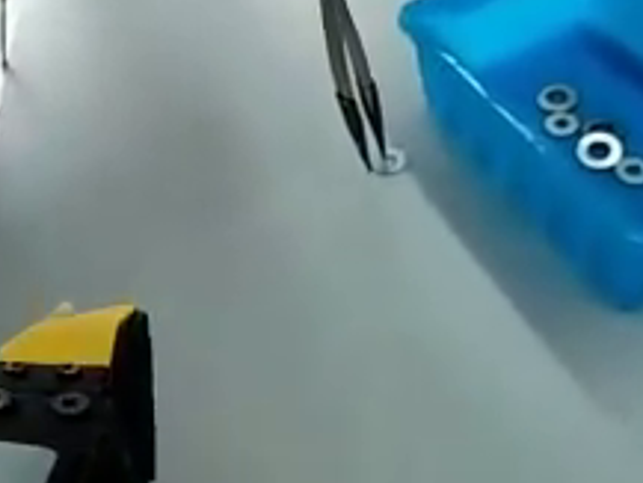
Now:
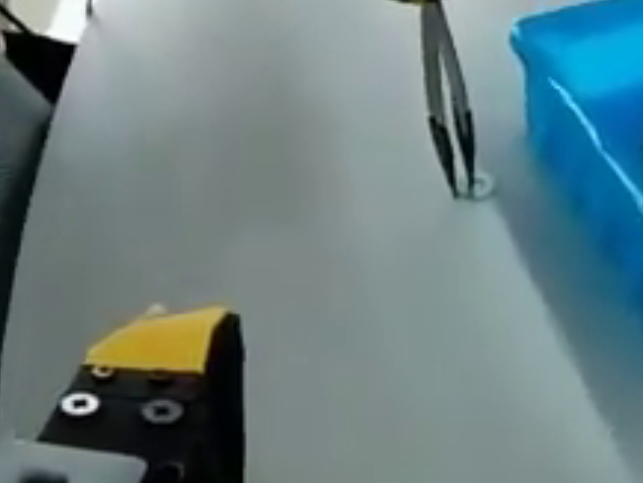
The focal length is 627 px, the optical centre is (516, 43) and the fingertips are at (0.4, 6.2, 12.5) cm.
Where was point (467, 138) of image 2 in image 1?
[374, 111]
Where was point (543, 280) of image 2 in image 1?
[463, 234]
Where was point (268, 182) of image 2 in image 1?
[193, 198]
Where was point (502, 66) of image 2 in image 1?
[395, 48]
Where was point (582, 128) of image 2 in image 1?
[476, 92]
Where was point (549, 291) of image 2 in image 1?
[470, 243]
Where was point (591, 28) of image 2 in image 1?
[472, 3]
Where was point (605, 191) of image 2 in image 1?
[507, 144]
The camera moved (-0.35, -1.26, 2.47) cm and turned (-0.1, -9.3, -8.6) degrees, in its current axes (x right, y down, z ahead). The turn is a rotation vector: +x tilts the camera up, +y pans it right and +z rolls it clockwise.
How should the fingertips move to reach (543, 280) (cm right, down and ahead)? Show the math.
Match in image 1: (463, 234)
Lens distortion: too large to triangulate
Depth by eye ≈ 22.0 cm
Right of the camera ≈ 1.0 cm
Down from the camera ≈ 8.7 cm
Offset = (right, down, depth) - fingertips = (1.0, 8.7, 22.0) - (0.4, 6.2, 12.5) = (0.6, 2.5, 9.5) cm
Is that point where the fingertips would close? no
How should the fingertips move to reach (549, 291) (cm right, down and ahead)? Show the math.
Match in image 1: (470, 243)
Lens distortion: too large to triangulate
Depth by eye ≈ 21.5 cm
Right of the camera ≈ 1.2 cm
Down from the camera ≈ 9.0 cm
Offset = (right, down, depth) - fingertips = (1.2, 9.0, 21.5) - (0.4, 6.2, 12.5) = (0.8, 2.8, 9.0) cm
Is that point where the fingertips would close? no
